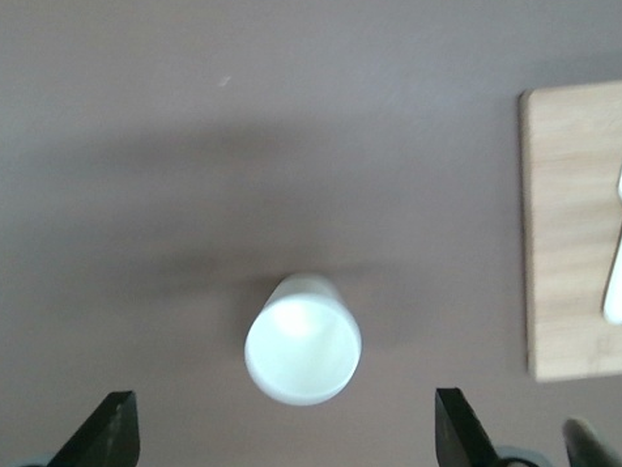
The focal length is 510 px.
What's the range from the camera to the spot at (71, 83)? Answer: 38.2 cm
distance from camera to the spot at (410, 292)? Answer: 42.0 cm
how far away is the spot at (97, 7) from the camera in this shot Answer: 37.0 cm
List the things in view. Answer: A white cup, a wooden board with a white object on it, and dark gripper parts along the bottom edge, all over a grey-brown surface.
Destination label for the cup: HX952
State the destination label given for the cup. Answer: HX952
depth of the wooden board near (617, 225) Answer: 39.7 cm
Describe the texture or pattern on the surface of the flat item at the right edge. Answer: It has a pale, light-brown wood grain.
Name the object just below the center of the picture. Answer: A white cup
